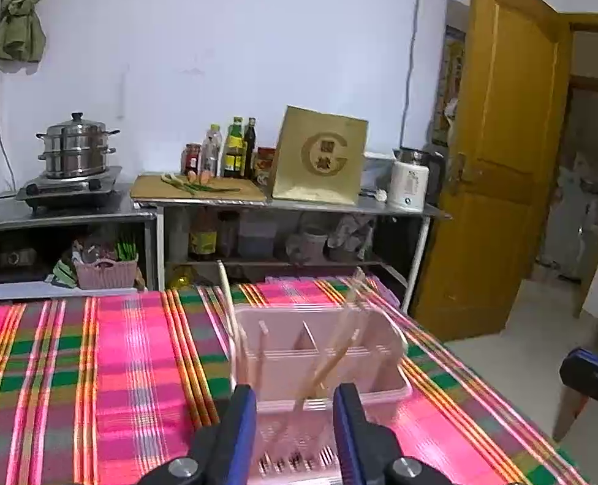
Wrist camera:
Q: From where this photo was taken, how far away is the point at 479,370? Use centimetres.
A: 164.8
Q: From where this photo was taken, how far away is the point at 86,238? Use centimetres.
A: 112.1
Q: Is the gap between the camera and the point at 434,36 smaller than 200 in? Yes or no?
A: yes
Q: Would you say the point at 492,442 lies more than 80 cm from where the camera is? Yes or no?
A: no
